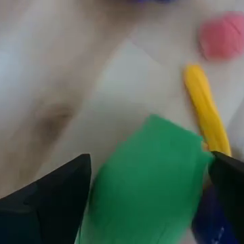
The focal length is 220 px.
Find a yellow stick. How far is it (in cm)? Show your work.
Location: (206, 108)
Edge pixels: (195, 115), (217, 108)
Span in pixels = sqrt((217 - 195)**2 + (115 - 108)**2) = 23 px
Real span ~ 1.4 cm
Distance = focal length * real span / span in pixels = 220 * 1.4 / 23 = 13.4 cm
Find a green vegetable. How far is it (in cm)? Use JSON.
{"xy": [143, 183], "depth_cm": 9.1}
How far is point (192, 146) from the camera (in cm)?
10.0
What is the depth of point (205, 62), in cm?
13.8
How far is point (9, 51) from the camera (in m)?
0.104
